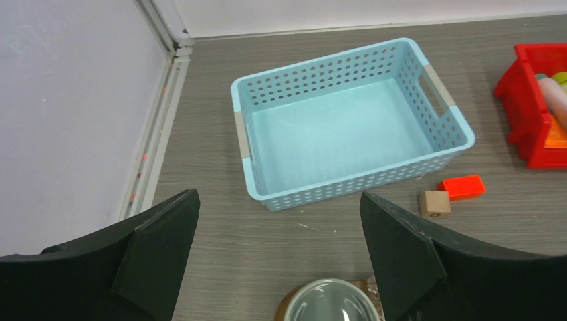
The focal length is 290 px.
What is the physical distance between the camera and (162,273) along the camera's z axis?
10.5 cm

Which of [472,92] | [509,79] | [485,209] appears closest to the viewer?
[485,209]

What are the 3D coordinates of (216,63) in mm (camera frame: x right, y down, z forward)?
(-138, -204, 600)

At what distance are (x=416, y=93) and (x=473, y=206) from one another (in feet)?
0.617

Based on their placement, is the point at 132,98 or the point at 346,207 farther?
the point at 132,98

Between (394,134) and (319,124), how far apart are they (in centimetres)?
12.1

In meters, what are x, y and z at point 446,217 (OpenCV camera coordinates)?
(0.229, 0.078, 0.401)

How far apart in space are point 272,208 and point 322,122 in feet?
0.581

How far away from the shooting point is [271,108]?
20.41 inches

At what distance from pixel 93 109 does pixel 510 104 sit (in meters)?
0.658

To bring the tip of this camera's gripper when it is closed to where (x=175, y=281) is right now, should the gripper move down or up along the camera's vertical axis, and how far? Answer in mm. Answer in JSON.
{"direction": "down", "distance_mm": 31}

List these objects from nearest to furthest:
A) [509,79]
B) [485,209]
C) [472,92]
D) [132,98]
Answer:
[485,209] < [509,79] < [472,92] < [132,98]

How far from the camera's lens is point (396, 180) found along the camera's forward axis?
1.390ft

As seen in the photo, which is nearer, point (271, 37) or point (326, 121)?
point (326, 121)

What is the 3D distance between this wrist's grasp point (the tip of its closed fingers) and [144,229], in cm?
7.1

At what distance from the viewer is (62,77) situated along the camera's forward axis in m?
0.404

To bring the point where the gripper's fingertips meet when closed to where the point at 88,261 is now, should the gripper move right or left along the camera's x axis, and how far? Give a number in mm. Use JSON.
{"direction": "left", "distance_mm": 41}

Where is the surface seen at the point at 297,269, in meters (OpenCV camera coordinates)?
(0.020, 0.147, 0.393)

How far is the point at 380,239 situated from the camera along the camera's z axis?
0.387 feet

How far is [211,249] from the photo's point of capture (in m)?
0.420

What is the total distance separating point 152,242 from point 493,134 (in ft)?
1.701

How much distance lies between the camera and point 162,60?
0.654m

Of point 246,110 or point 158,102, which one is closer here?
point 246,110

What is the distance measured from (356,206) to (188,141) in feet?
1.007

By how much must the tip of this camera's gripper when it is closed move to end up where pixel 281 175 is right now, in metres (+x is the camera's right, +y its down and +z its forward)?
(0.000, 0.004, 0.308)

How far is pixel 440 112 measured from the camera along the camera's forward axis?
473 millimetres

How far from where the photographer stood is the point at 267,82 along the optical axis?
0.469 meters
